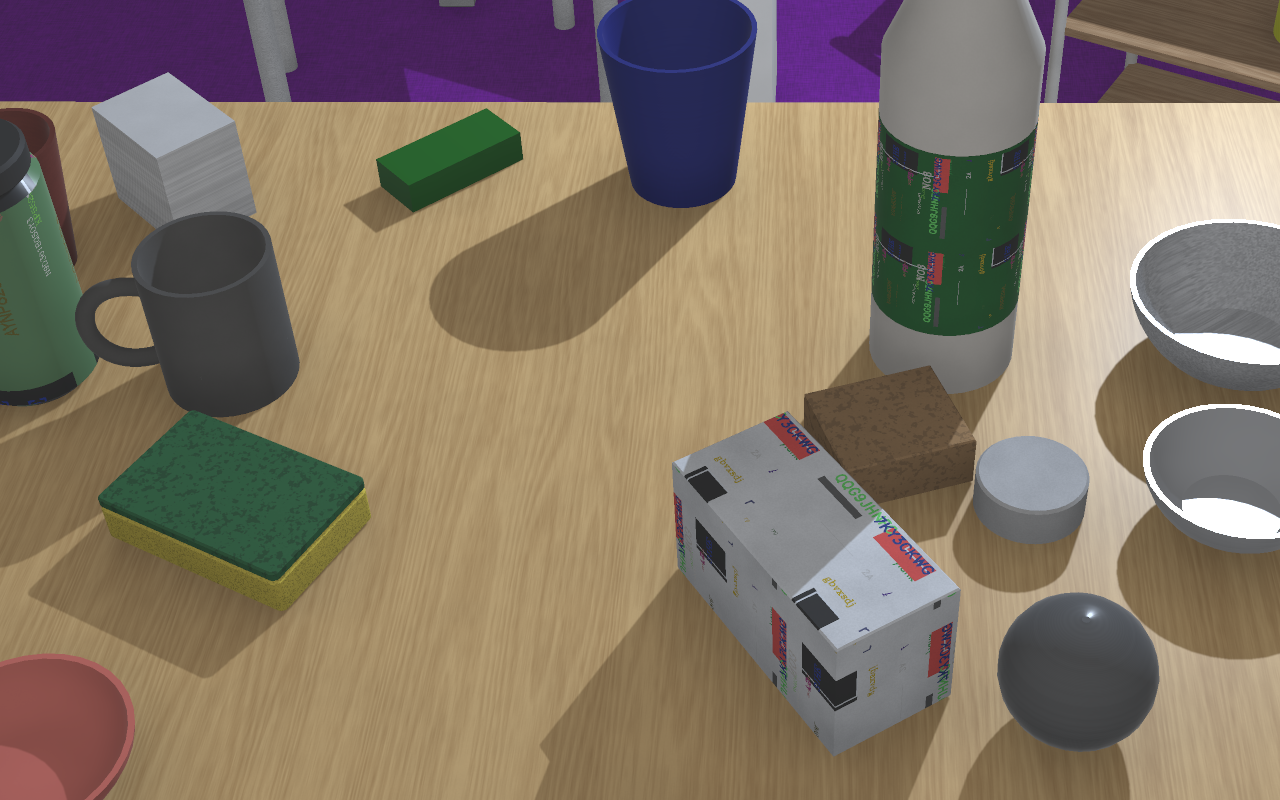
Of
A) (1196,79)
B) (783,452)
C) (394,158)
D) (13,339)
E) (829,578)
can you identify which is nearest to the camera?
(829,578)

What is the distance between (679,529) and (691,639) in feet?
0.168

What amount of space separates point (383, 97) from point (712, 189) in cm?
140.5

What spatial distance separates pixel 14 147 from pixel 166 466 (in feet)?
0.575

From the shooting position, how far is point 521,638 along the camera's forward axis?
852mm

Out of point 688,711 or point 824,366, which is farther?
point 824,366

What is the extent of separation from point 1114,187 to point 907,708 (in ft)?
1.366

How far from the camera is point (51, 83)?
2480 mm

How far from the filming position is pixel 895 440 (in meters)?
0.895

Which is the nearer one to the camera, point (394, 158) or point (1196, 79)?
point (394, 158)

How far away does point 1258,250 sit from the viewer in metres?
0.986

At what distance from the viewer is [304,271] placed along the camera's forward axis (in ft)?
3.494

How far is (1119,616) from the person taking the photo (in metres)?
0.762

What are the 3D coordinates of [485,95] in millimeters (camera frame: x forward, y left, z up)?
(2402, 202, 397)

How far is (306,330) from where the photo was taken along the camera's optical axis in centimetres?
102.5

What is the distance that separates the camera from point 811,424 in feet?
3.030

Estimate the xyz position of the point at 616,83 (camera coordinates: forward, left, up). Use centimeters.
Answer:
(104.1, 1.3, 17.9)
